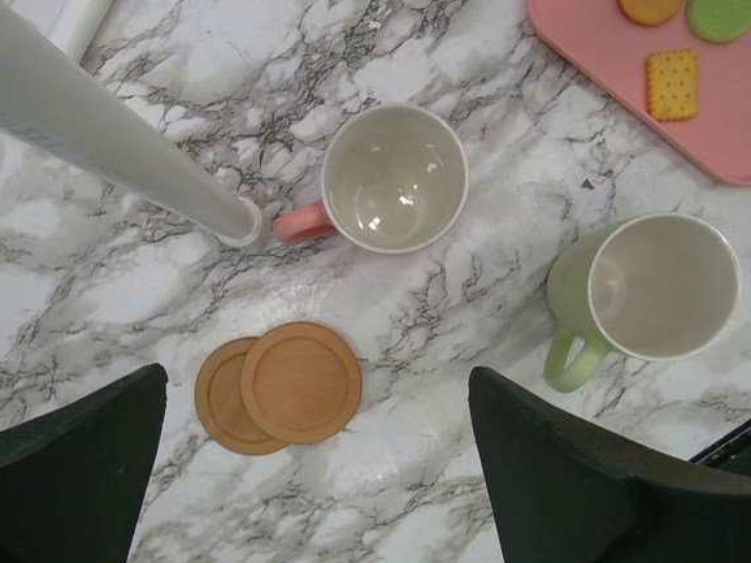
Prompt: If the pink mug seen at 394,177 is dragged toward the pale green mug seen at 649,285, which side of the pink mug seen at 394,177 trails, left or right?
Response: left

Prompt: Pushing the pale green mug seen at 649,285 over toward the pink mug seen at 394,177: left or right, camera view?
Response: left

